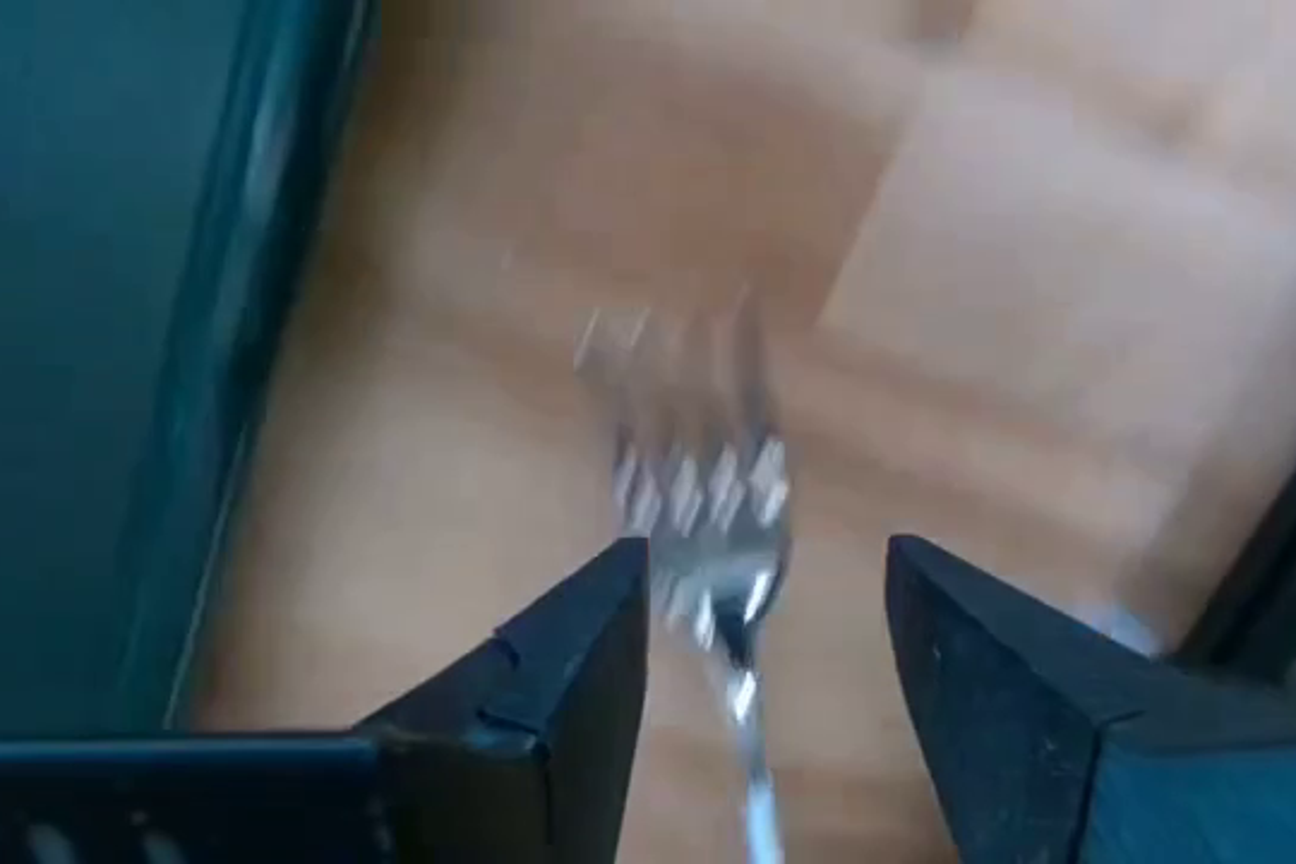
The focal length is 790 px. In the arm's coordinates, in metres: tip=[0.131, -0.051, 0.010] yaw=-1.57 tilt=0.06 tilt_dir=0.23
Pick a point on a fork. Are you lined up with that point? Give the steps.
Fork: pixel (702, 490)
Going straight down, the gripper lands at: (769, 515)
Gap right in the picture ≈ -0.011 m
Gap up in the picture ≈ 0.004 m
Picture right, in the arm's axes = (cos(yaw), sin(yaw)) = (cos(-1.57), sin(-1.57)) = (0.001, -1.000)
Picture up, in the arm's axes = (-sin(yaw), cos(yaw)) = (1.000, 0.001)
Move = gap right * picture right + gap up * picture up = -0.011 * (0.001, -1.000) + 0.004 * (1.000, 0.001) = (0.004, 0.011) m
New position = tip + move = (0.131, -0.051) + (0.004, 0.011) = (0.135, -0.040) m
Length of the move = sqrt(0.004^2 + 0.011^2) = 0.012 m
Lined up (within 0.02 m)? 0.012 < 0.02, so yes
